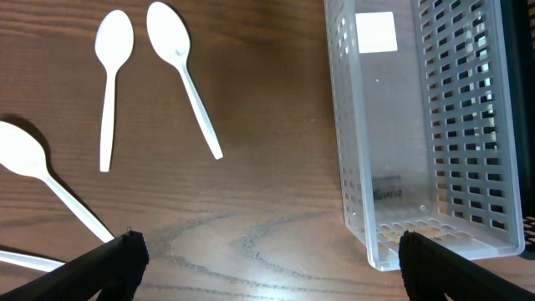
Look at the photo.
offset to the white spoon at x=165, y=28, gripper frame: 10.9 cm to the left, 6.3 cm up, 24.1 cm forward.
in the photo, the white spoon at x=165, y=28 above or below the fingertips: Above.
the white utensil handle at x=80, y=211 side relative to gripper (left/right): Left.
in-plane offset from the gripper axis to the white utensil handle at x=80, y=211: 19.4 cm to the left, 10.5 cm down.
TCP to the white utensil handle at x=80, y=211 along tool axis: 14.9 cm.
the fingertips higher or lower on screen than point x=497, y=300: Higher.
